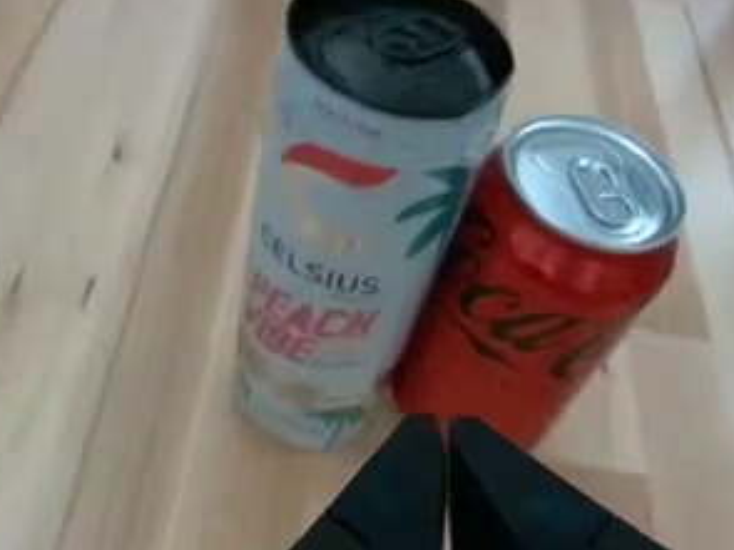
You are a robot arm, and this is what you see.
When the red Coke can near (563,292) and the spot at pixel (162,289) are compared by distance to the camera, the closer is the red Coke can near (563,292).
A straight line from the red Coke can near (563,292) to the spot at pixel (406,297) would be 1.7 inches long.
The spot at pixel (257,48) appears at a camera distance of 17.0 inches.
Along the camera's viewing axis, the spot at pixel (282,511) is 10.8 inches out.
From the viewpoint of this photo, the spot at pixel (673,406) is 13.4 inches away.
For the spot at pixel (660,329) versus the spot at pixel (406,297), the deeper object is the spot at pixel (660,329).
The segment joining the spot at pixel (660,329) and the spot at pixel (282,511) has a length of 7.7 inches.
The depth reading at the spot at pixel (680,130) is 18.3 inches.
